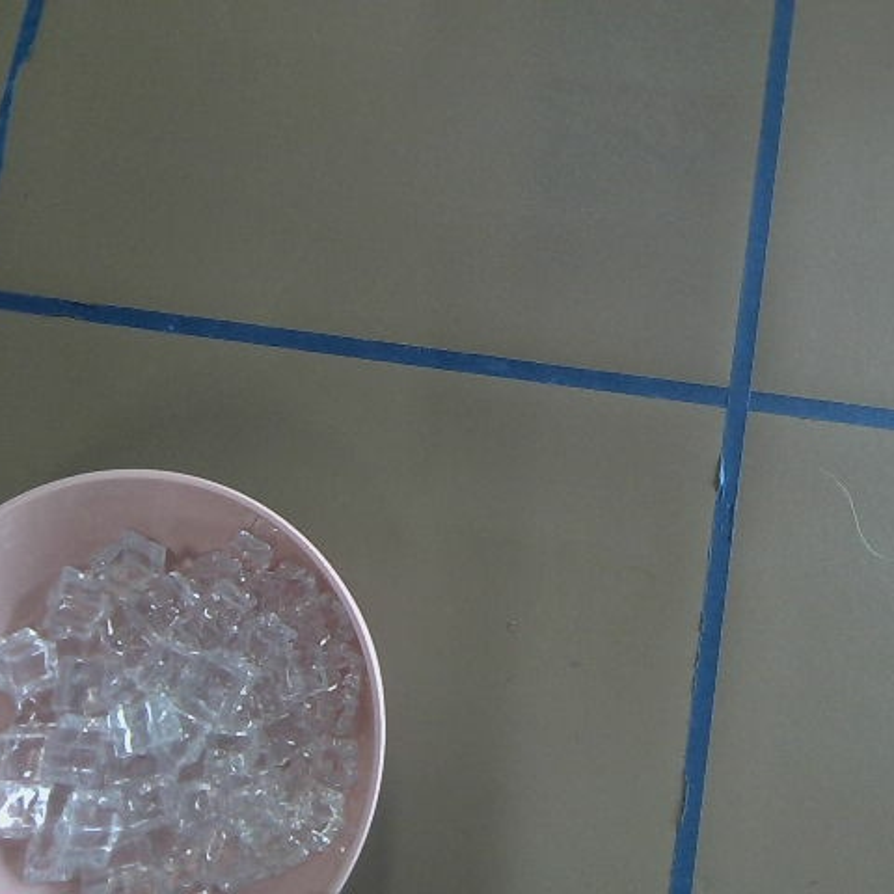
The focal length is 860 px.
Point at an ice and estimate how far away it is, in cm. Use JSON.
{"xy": [21, 660], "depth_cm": 37.7}
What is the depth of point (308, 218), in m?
0.449
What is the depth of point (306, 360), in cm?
43.8
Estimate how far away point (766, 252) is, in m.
0.440
